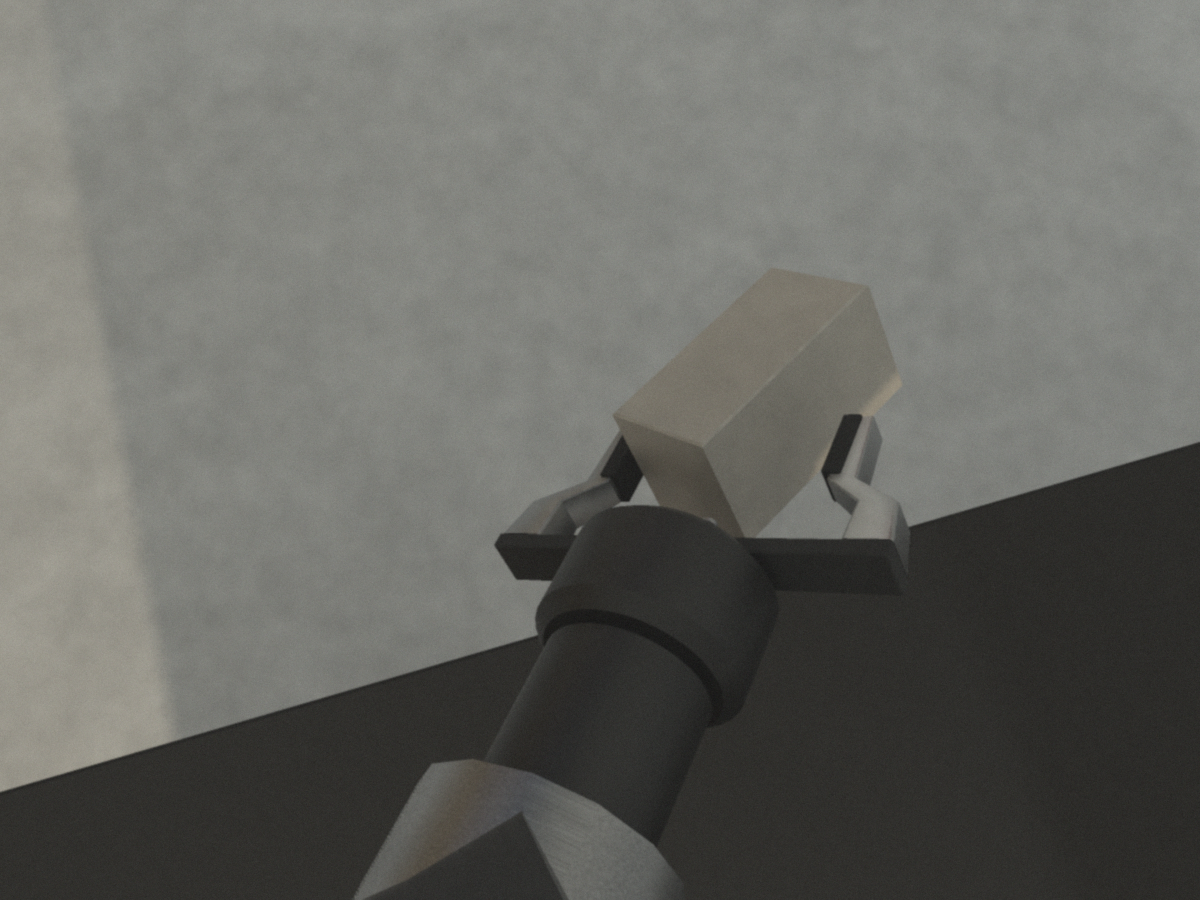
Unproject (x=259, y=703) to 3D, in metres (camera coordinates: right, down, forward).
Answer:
(-0.306, 0.228, 1.130)

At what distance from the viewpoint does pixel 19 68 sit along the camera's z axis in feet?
4.44

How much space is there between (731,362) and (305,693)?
823 millimetres

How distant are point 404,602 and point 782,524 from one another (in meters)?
0.36

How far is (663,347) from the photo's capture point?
1.24 meters

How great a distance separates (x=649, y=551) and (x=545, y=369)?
2.946ft

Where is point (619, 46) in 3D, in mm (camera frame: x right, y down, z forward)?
(21, -435, 1354)

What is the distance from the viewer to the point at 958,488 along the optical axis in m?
1.19

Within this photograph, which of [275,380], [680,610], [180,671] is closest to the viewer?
[680,610]

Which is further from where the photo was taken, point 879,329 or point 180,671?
point 180,671

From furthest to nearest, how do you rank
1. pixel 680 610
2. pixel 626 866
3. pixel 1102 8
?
pixel 1102 8 > pixel 680 610 > pixel 626 866

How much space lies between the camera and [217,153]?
4.318 feet

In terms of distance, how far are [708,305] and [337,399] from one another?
1.238ft

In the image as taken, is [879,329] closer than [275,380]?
Yes

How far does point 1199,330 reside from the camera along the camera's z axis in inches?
48.72

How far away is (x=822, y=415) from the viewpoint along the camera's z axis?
41.4cm

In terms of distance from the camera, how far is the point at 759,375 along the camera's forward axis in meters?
0.40

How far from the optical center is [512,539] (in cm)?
41.0

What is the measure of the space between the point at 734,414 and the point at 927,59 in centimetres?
108.3

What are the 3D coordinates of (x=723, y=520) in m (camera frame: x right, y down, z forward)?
(0.040, 0.023, 0.409)

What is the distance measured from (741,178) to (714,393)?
94.2cm

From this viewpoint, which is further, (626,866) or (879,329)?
(879,329)

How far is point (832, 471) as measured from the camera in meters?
0.37
